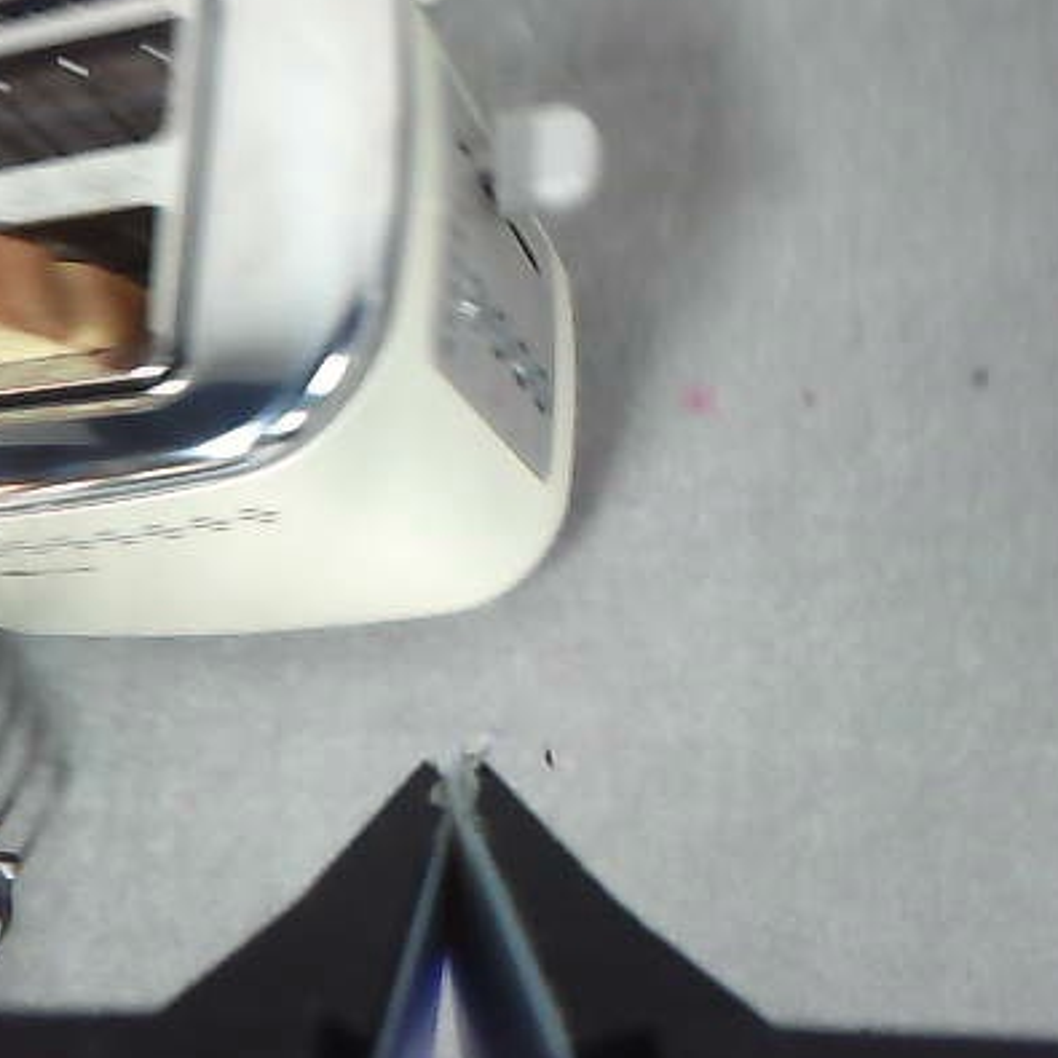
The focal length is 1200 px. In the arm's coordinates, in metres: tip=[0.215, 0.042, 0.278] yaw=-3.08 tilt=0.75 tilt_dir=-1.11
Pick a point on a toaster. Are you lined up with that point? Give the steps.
Toaster: at (218, 108)
Where the gripper would land if it went straight down: (756, 891)
Offset right in the image ≈ -0.090 m
Offset up in the image ≈ 0.166 m
Image right, in the arm's axes = (cos(yaw), sin(yaw)) = (cos(-3.08), sin(-3.08)) = (-0.998, -0.062)
Image up, in the arm's axes = (-sin(yaw), cos(yaw)) = (0.062, -0.998)
Move = offset right × image right + offset up × image up = -0.090 × (-0.998, -0.062) + 0.166 × (0.062, -0.998) = (0.100, -0.160) m
Target = tip + move = (0.215, 0.042) + (0.100, -0.160) = (0.315, -0.118) m
Distance to move = √(0.100² + (-0.160)²) = 0.189 m
Lined up (within 0.02 m)? 0.189 ≥ 0.02, so no
